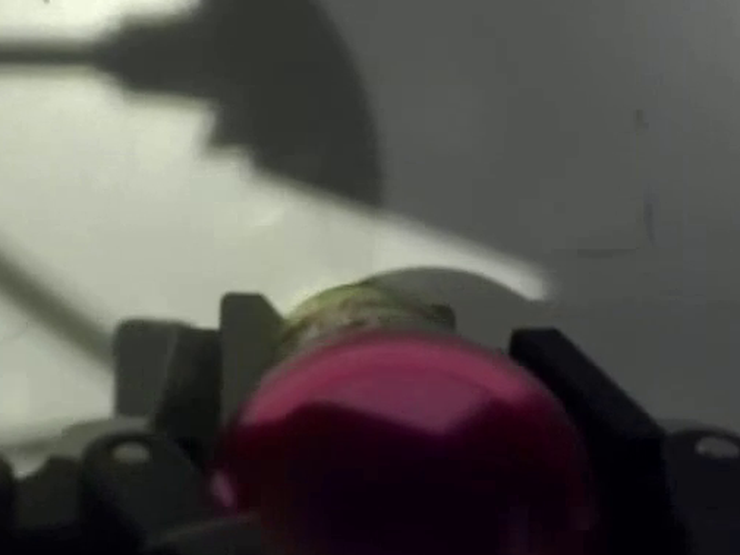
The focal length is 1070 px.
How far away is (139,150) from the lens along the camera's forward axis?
186 millimetres

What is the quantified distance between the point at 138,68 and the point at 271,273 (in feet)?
0.142

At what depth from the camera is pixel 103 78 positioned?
182 millimetres

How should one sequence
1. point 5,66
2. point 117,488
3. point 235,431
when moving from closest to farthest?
point 117,488 < point 235,431 < point 5,66

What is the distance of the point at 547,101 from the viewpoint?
0.188 metres

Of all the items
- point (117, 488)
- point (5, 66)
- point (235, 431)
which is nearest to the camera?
point (117, 488)

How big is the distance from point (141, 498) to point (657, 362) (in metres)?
0.115

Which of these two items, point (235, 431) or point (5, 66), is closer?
point (235, 431)

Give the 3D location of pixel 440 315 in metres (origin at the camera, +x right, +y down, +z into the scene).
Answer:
(0.011, 0.006, 0.190)

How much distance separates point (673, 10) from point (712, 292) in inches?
1.90

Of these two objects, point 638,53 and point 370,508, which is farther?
point 638,53

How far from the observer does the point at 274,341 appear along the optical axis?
0.185 metres

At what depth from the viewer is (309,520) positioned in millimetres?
146

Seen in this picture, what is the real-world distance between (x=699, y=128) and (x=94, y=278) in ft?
0.350

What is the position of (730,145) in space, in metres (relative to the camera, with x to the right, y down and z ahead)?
(0.059, -0.022, 0.192)

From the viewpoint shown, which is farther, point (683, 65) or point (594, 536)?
point (683, 65)

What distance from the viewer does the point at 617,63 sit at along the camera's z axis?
188 mm

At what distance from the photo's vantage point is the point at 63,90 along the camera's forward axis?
182 mm

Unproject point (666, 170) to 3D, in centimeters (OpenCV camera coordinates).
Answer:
(4.9, -1.8, 19.3)

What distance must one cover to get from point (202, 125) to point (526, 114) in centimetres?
5.5

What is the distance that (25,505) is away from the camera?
117mm

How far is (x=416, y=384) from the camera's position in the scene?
0.470ft

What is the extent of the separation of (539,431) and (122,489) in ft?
0.189
